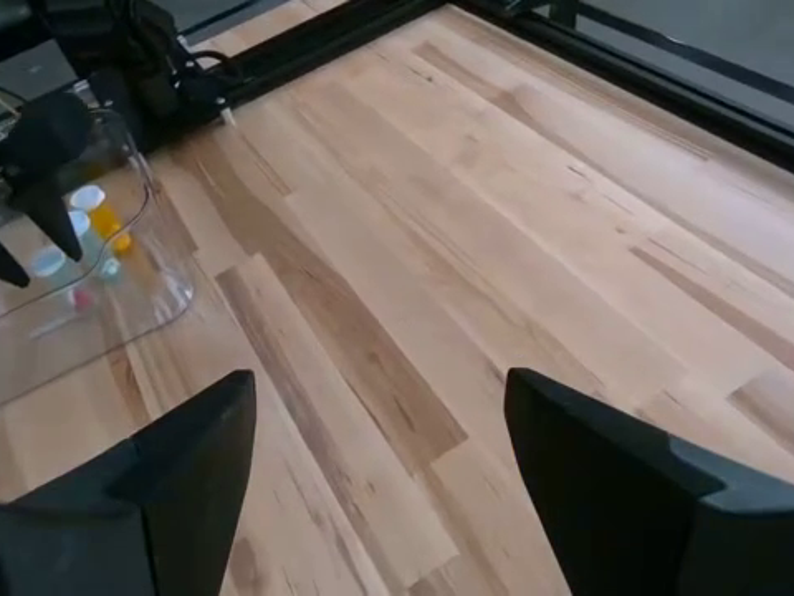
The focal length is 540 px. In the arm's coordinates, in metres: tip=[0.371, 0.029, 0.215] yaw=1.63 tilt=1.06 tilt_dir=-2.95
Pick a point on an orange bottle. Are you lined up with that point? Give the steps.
Orange bottle: at (119, 244)
Spot straight below the gripper: below the picture
Offset right in the picture ≈ -0.262 m
Offset up in the picture ≈ 0.291 m
Picture right, in the arm's axes = (cos(yaw), sin(yaw)) = (cos(1.63), sin(1.63)) = (-0.059, 0.998)
Picture up, in the arm's axes = (-sin(yaw), cos(yaw)) = (-0.998, -0.059)
Move = offset right * picture right + offset up * picture up = -0.262 * (-0.059, 0.998) + 0.291 * (-0.998, -0.059) = (-0.275, -0.279) m
Target = tip + move = (0.371, 0.029) + (-0.275, -0.279) = (0.096, -0.250) m
Length of the move = sqrt((-0.275)^2 + (-0.279)^2) = 0.392 m
Lined up (within 0.02 m)? 0.392 >= 0.02, so no
